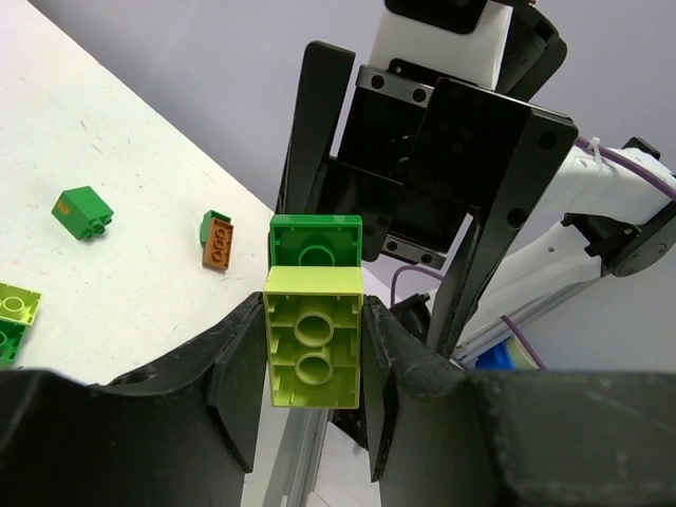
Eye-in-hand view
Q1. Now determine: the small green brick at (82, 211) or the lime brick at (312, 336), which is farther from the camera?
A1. The small green brick, by depth.

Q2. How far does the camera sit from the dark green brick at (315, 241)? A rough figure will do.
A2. The depth is 148 mm.

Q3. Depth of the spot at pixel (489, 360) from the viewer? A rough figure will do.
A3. Roughly 848 mm.

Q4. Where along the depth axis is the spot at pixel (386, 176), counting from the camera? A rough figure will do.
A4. Approximately 210 mm.

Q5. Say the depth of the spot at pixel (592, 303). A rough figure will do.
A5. Looks like 843 mm.

